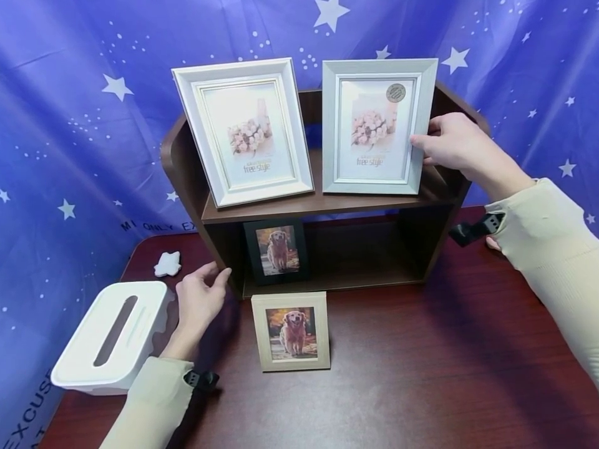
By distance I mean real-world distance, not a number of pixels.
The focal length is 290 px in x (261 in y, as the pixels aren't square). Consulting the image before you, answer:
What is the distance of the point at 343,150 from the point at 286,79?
12.8cm

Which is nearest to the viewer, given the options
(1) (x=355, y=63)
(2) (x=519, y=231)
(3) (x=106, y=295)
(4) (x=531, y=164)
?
(2) (x=519, y=231)

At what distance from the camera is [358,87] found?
1.249 feet

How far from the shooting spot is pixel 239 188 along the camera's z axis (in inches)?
17.26

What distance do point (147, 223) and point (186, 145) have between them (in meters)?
0.446

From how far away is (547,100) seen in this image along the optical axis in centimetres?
56.1

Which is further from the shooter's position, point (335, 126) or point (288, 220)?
point (288, 220)

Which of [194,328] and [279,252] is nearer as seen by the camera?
[194,328]

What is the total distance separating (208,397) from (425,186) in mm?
518

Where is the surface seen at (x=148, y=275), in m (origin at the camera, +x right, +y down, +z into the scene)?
(-0.339, 0.127, 0.682)

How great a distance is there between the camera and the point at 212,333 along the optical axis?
22.48 inches

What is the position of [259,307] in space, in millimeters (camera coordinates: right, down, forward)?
(-62, 146, 467)

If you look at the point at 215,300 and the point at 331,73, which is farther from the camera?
the point at 215,300

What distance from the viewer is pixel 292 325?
1.568ft

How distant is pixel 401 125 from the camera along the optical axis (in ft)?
1.291

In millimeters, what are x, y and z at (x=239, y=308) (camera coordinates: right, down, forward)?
(-123, 192, 612)

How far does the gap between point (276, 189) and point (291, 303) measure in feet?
0.657

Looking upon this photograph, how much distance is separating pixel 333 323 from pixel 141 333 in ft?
1.080

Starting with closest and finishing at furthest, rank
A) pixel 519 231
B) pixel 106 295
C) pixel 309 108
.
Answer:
1. pixel 519 231
2. pixel 309 108
3. pixel 106 295

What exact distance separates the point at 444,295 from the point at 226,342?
439 mm

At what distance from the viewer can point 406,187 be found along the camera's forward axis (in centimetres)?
41.8

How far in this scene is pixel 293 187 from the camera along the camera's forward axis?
1.451 ft

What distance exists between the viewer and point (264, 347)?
488 millimetres
